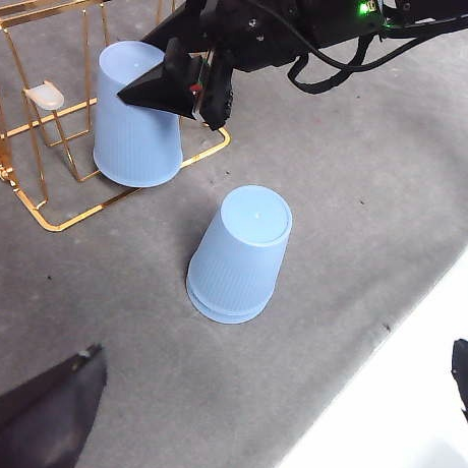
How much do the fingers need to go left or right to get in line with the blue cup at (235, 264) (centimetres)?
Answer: left by 3.7 centimetres
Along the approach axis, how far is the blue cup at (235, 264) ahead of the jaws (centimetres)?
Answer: 23.4 centimetres
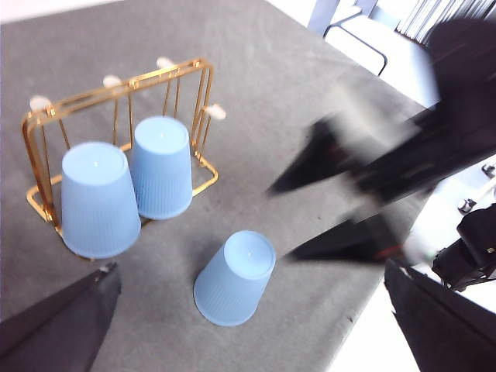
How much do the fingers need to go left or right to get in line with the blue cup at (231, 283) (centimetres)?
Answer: left by 2.4 centimetres
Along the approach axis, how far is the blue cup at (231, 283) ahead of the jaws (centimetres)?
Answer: 19.9 centimetres
